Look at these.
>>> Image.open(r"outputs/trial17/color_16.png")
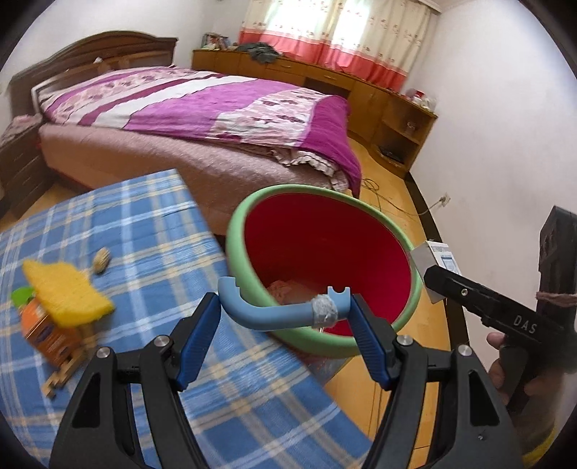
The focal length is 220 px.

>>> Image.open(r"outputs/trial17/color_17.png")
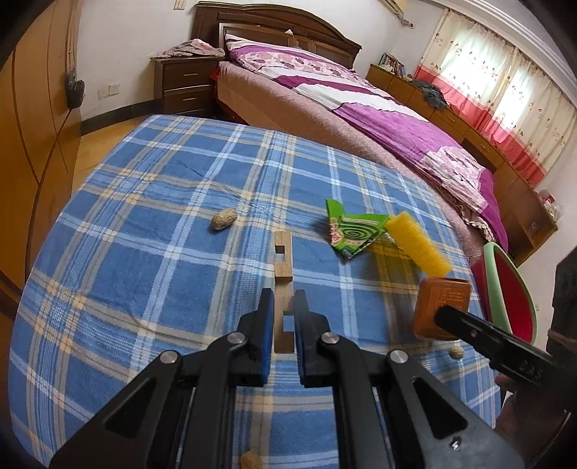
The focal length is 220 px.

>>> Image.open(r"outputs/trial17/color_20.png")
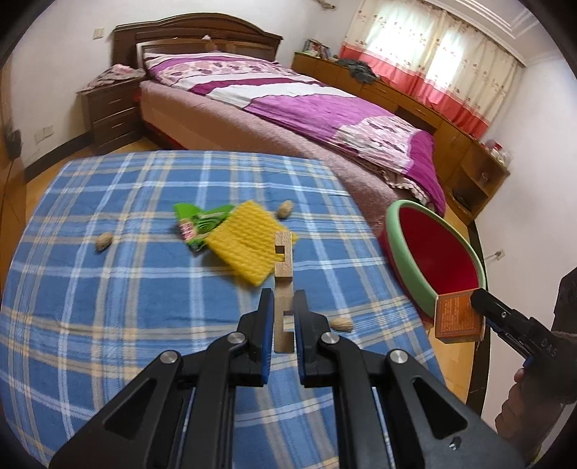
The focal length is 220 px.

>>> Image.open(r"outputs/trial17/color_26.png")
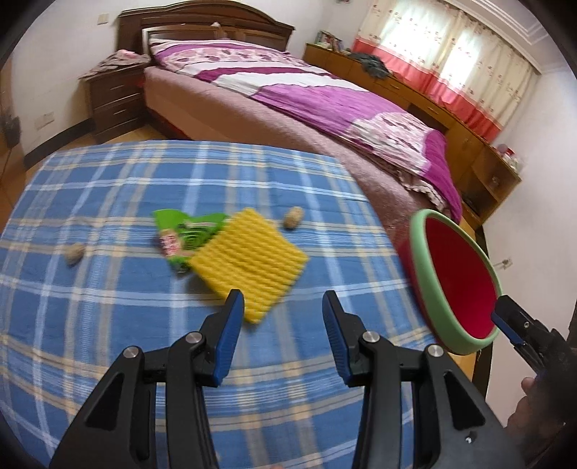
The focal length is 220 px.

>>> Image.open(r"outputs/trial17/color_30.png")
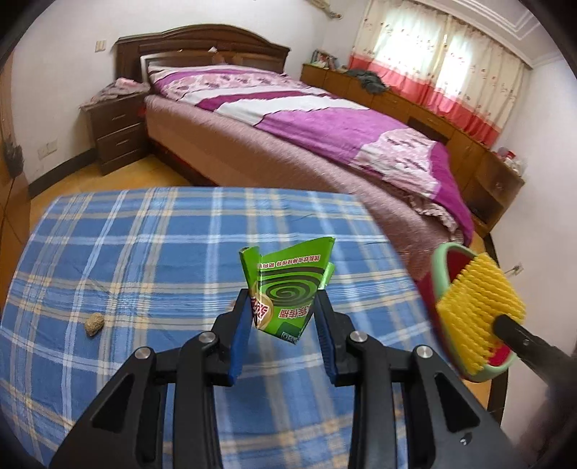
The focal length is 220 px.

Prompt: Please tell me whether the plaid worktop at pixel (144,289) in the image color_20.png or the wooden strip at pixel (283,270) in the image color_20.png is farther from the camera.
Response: plaid worktop

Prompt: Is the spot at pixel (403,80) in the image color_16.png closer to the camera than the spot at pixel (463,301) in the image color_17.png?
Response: No

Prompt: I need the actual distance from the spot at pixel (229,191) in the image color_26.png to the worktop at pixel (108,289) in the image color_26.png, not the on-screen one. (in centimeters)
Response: 17.6

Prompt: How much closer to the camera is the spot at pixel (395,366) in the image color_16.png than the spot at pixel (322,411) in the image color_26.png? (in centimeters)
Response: 7.5

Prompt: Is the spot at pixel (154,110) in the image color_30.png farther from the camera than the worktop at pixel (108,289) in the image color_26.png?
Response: Yes

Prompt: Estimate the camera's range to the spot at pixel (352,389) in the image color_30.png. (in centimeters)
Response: 16.0

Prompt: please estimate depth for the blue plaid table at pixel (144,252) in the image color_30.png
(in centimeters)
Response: 21.2

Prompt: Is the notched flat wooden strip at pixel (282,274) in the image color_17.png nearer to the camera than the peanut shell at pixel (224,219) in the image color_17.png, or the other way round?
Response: notched flat wooden strip

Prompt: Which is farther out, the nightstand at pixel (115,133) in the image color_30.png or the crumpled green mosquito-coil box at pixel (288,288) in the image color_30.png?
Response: nightstand

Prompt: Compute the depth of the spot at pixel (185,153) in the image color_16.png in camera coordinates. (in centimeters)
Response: 60.4

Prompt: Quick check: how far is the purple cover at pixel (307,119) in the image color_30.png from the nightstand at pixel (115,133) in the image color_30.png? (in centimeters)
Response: 125.5

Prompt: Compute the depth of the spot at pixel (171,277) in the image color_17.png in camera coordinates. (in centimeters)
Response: 15.1

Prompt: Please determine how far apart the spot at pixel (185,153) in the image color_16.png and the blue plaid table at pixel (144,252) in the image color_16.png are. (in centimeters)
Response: 49.7

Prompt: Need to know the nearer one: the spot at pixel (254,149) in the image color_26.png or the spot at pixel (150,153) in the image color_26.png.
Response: spot at pixel (150,153) in the image color_26.png

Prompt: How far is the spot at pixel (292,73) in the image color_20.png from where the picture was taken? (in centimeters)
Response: 194.0

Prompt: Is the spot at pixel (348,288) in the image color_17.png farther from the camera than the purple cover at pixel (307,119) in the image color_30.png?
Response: No

